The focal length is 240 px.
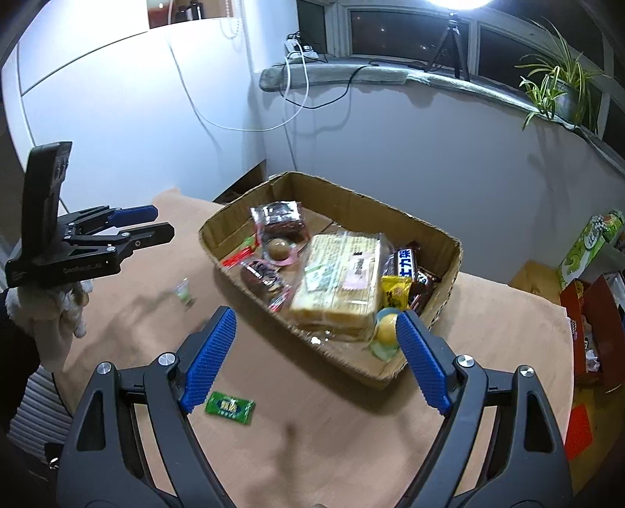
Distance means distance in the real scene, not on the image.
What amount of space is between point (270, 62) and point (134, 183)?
577mm

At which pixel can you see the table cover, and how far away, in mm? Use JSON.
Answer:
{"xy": [488, 332], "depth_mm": 208}

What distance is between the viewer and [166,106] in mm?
406

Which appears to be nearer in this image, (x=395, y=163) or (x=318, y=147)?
(x=395, y=163)

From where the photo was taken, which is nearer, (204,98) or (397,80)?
(397,80)

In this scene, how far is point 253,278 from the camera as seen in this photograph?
9.57 inches

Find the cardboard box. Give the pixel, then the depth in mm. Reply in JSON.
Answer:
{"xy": [449, 250], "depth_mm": 233}

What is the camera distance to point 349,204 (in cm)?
30.4

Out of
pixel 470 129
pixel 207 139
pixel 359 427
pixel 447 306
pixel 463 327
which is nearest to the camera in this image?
pixel 359 427

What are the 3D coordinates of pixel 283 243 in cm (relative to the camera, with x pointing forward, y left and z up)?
(29.3, 3.8, 0.4)

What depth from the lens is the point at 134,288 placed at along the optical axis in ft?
0.943

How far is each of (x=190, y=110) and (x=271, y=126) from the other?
298 millimetres

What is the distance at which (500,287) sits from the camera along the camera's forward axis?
0.803 feet

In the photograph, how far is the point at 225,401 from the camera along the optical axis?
0.182 metres

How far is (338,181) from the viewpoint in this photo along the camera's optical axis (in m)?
0.740

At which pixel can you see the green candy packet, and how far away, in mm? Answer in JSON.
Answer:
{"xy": [229, 407], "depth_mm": 178}

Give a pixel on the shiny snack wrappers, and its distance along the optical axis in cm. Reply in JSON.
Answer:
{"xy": [275, 219], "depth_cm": 29.5}

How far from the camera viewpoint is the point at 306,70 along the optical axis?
522mm

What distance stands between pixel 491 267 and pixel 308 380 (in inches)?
29.52

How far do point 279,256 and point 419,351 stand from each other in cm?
22.4

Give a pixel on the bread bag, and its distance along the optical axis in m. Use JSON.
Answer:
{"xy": [340, 281], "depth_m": 0.228}

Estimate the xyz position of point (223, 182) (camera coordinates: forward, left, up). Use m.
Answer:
(0.675, 0.273, 0.195)
